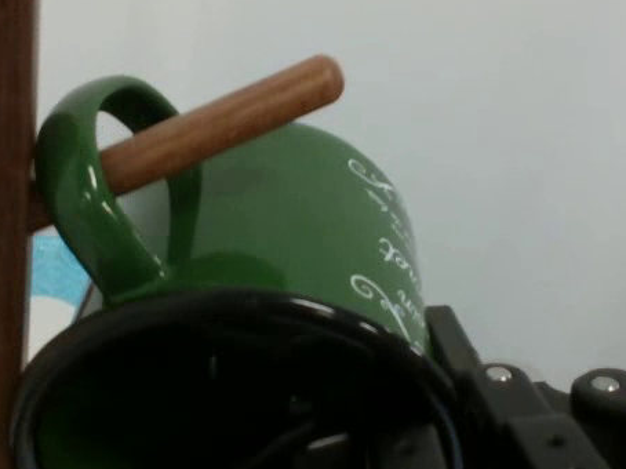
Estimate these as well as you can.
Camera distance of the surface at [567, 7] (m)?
0.646
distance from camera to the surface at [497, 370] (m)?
0.150
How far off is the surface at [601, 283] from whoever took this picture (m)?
0.754
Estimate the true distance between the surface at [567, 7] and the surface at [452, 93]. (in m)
0.106
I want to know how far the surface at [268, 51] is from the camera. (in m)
0.700
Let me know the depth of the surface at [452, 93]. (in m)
0.696
